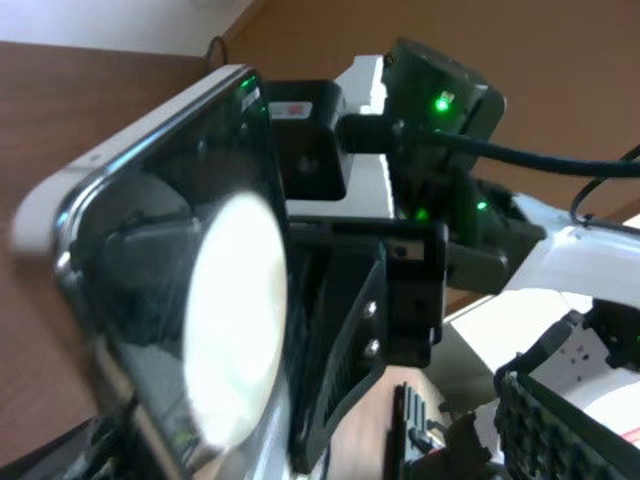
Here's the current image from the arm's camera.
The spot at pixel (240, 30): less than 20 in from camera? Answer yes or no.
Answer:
no
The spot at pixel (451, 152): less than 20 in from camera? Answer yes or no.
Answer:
yes
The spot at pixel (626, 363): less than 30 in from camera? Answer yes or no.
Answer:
yes
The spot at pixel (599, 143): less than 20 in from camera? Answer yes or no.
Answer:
no
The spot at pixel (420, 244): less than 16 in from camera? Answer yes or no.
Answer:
yes
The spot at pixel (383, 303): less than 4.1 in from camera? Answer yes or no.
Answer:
no
